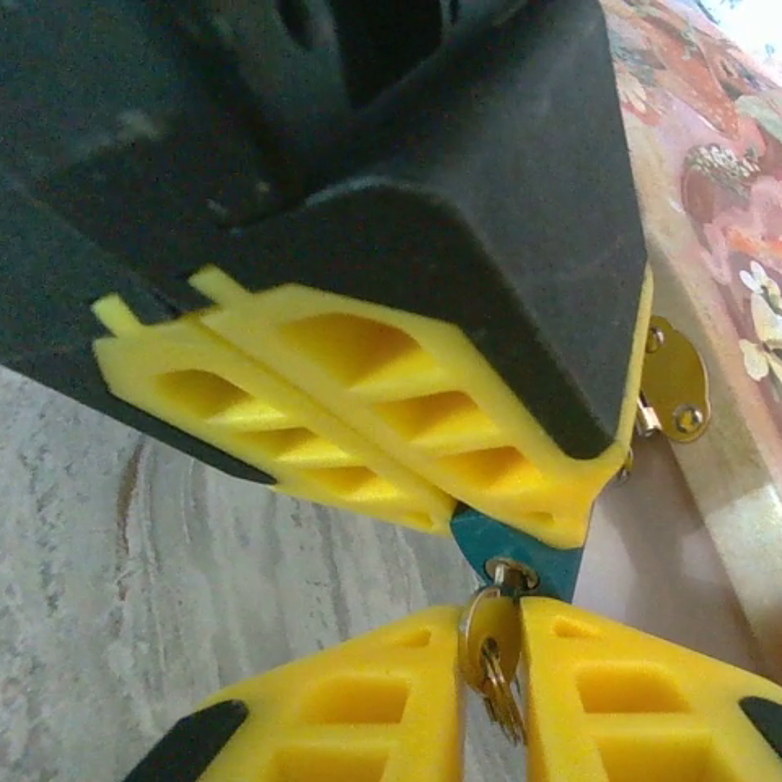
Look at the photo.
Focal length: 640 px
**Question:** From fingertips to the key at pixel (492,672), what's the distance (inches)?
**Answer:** 0.4 inches, roughly.

